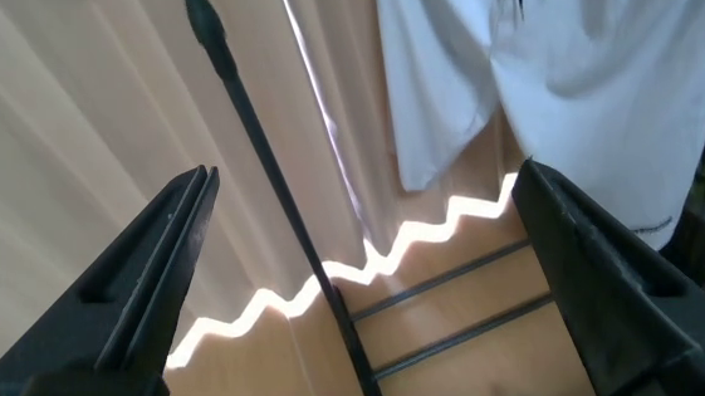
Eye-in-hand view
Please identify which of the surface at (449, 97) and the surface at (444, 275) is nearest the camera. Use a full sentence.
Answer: Comparing the surface at (449, 97) and the surface at (444, 275), the smaller distance from the camera belongs to the surface at (449, 97).
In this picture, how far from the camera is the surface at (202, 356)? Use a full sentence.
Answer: In this image, the depth of the surface at (202, 356) is roughly 104.3 centimeters.
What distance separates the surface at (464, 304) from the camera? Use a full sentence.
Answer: The range from the camera to the surface at (464, 304) is 98.8 centimeters.
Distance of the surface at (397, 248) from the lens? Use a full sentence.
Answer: The surface at (397, 248) sits 108.7 centimeters from the camera.
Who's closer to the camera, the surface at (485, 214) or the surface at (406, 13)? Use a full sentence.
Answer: Checking the surface at (485, 214) against the surface at (406, 13), the one with less depth is the surface at (406, 13).
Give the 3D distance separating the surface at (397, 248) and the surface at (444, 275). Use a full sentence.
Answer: Measured in 3D, the distance from the surface at (397, 248) to the surface at (444, 275) is 13.5 centimeters.
